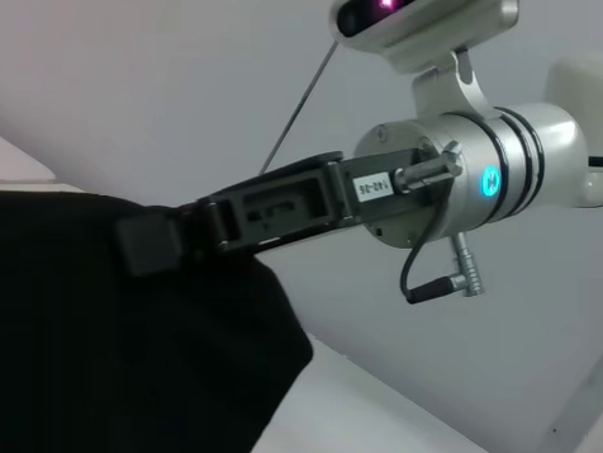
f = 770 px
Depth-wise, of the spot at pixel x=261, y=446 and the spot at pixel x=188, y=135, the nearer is the spot at pixel x=261, y=446.
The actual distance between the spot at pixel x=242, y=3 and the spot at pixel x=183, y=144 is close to 150 millimeters.
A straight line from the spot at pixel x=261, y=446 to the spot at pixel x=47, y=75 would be 493 millimeters long.
